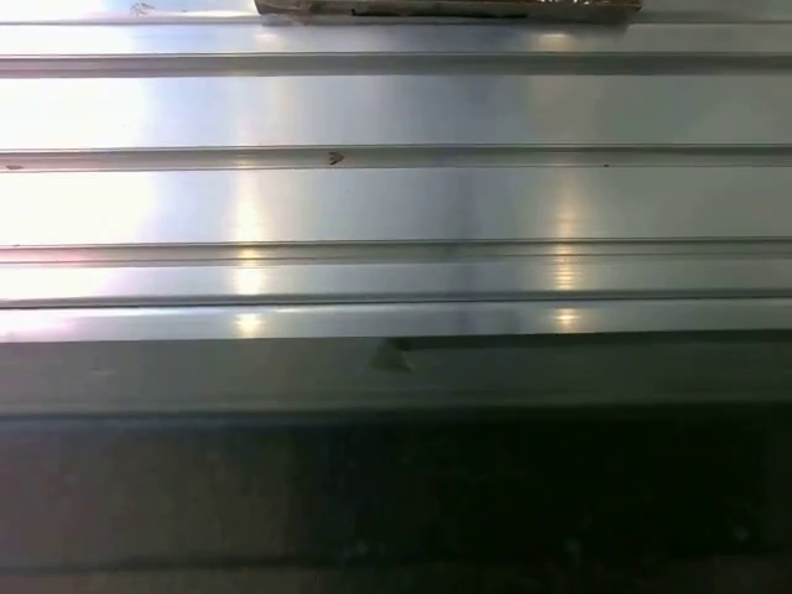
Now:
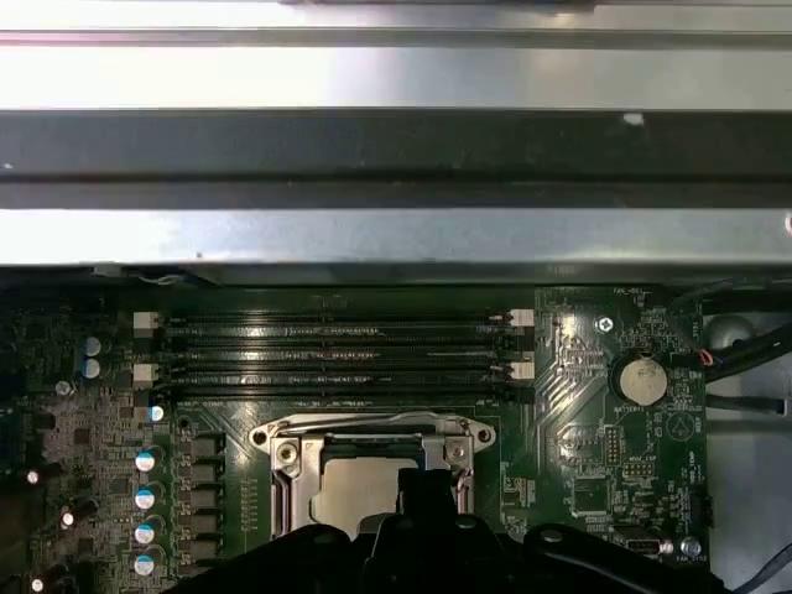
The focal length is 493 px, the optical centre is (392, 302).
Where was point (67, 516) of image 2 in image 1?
out of view
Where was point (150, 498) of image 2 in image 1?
out of view
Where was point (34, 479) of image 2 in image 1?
out of view
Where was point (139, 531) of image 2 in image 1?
out of view
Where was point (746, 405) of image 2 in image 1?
out of view
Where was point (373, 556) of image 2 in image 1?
out of view
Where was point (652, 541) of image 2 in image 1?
out of view
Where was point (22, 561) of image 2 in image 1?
out of view
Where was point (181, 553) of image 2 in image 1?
out of view
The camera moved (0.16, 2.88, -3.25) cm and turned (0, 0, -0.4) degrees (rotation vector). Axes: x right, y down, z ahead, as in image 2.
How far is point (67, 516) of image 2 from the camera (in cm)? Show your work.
Match in image 1: out of view, so can't triangulate
Estimated depth ≈ 19.2 cm
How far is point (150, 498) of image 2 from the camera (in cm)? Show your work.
Match in image 1: out of view, so can't triangulate
Estimated depth ≈ 19.5 cm
